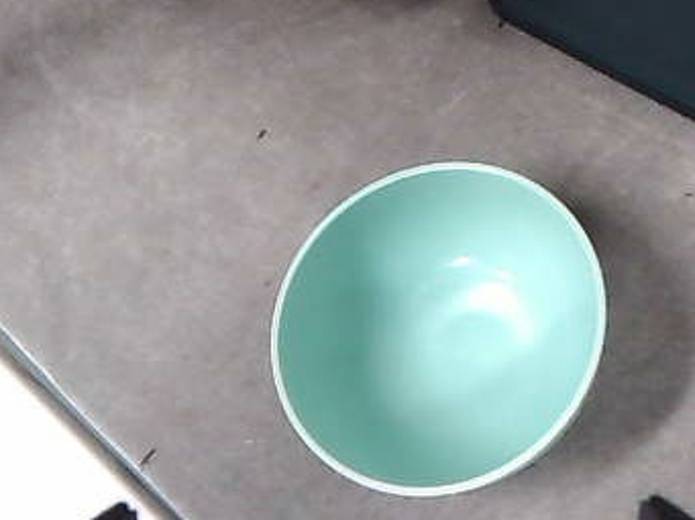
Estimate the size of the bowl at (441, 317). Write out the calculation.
Actual size ≈ 11.7 cm
Edges: (272, 329), (604, 329)
Size in pixels = 604 - 272 = 332 px
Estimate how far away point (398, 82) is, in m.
0.42
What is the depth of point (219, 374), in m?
0.40
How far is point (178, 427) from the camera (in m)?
0.40
